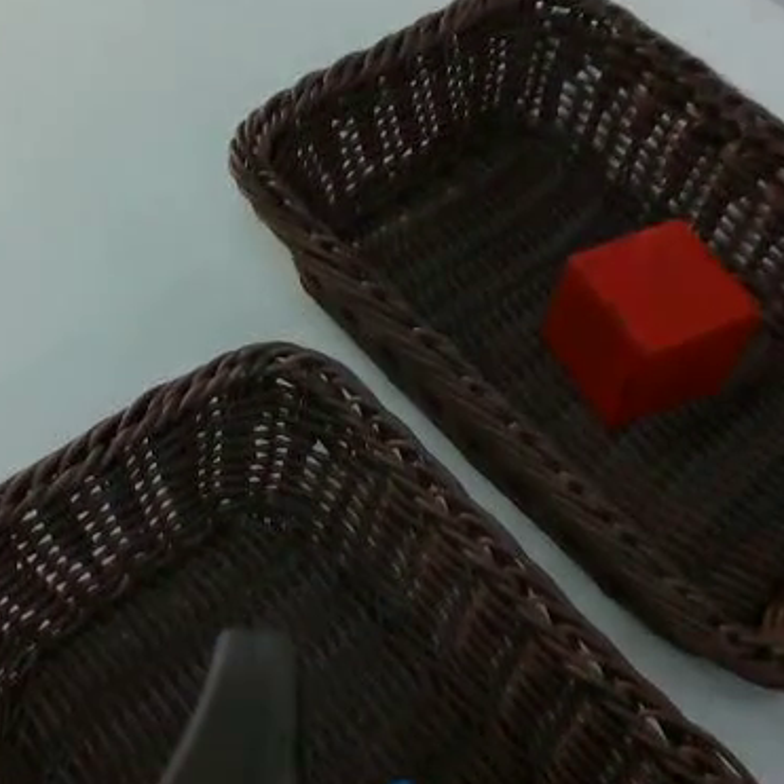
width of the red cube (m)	0.071
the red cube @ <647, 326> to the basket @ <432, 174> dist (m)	0.145
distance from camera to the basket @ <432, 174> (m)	0.566
